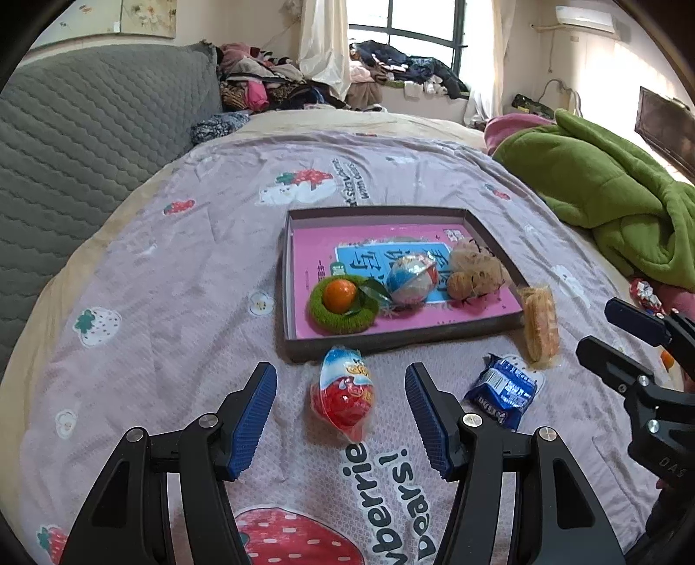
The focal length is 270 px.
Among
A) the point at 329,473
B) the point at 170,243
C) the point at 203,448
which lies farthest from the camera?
the point at 170,243

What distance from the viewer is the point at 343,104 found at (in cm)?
174.2

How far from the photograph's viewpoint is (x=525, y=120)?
1.859ft

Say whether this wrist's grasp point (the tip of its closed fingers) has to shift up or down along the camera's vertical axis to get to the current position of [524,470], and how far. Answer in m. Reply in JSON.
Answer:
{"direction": "down", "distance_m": 0.020}

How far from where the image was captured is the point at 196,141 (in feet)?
2.95

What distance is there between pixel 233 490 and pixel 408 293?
242 millimetres

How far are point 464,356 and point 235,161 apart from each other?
2.163 ft

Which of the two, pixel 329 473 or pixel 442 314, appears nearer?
pixel 329 473

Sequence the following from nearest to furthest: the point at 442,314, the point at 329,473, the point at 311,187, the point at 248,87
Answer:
the point at 329,473 → the point at 442,314 → the point at 311,187 → the point at 248,87

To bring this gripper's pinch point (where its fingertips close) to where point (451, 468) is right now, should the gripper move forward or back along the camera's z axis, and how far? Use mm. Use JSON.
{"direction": "back", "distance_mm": 70}

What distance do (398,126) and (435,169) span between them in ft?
2.10

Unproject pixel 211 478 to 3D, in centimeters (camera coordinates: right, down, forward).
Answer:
(-3.4, 4.6, 5.1)

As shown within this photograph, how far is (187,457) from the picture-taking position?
0.184 feet

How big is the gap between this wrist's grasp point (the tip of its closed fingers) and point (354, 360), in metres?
0.07

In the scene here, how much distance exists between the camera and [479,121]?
1327 mm

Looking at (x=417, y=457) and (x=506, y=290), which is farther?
(x=506, y=290)

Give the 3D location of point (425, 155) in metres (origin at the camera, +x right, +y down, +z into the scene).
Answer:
(0.229, -0.399, 0.653)

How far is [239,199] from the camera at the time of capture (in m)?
0.45

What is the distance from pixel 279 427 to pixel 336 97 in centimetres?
233.1

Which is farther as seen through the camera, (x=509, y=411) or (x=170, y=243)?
(x=170, y=243)

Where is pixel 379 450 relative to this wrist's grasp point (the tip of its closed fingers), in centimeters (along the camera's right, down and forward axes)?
(3.0, 8.8, 5.9)

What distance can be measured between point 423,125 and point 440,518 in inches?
55.91

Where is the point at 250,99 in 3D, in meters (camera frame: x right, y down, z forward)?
(-0.561, -1.205, 1.227)

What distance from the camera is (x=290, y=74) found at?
1.40 m

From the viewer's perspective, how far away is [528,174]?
59.3cm

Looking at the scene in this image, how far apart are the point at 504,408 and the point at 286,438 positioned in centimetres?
18.3

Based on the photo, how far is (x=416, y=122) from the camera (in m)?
1.12
